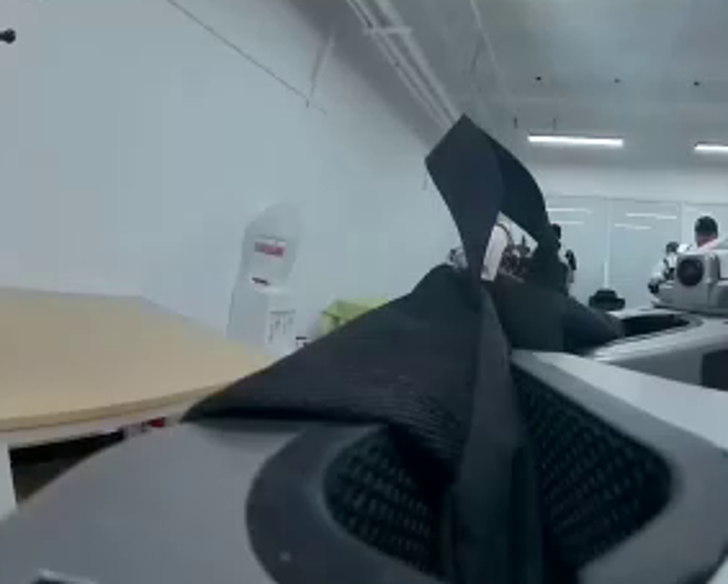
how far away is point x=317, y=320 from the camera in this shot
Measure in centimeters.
349.8cm
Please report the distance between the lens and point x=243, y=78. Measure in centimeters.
207.1cm
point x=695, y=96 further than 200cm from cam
yep
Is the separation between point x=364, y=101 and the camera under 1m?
nope
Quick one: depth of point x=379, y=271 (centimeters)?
440.0cm
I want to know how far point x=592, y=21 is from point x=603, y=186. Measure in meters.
2.663m
